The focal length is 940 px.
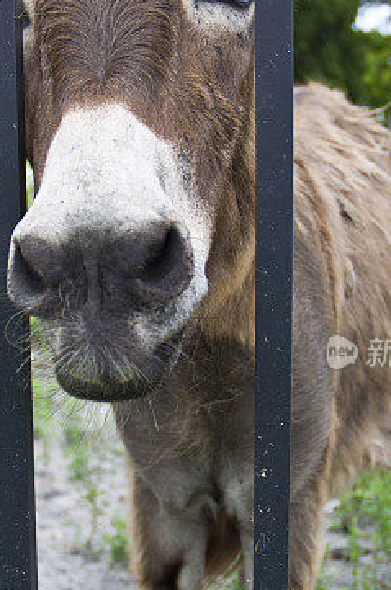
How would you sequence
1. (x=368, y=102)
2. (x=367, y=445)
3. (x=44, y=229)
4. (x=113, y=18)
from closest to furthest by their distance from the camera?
1. (x=44, y=229)
2. (x=113, y=18)
3. (x=367, y=445)
4. (x=368, y=102)

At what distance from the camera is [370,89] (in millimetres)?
23566

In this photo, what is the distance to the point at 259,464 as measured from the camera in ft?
4.06

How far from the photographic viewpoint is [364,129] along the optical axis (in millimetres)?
3800

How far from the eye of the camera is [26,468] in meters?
1.23

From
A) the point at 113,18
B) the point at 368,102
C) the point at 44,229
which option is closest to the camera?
the point at 44,229

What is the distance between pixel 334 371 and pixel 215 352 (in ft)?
1.84

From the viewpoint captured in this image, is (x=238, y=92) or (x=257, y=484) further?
(x=238, y=92)

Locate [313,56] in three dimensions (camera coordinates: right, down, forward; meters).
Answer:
(3.63, -7.38, 29.90)

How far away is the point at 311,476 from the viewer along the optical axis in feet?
6.98

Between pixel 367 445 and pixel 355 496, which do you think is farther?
pixel 355 496

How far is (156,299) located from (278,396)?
8.0 inches

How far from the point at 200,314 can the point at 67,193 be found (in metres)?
0.68

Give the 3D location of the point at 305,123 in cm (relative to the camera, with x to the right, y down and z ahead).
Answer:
(36, -57, 317)

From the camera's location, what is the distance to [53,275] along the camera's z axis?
1196 millimetres

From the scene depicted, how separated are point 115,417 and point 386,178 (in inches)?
75.5

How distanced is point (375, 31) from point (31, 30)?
2372 centimetres

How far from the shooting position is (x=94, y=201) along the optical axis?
1.15 meters

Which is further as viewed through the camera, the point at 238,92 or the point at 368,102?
the point at 368,102

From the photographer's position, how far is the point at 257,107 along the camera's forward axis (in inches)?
47.6

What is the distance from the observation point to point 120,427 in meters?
2.07

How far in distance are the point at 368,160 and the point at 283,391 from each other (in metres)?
2.39

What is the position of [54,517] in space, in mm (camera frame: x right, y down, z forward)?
(-598, 946, 3929)
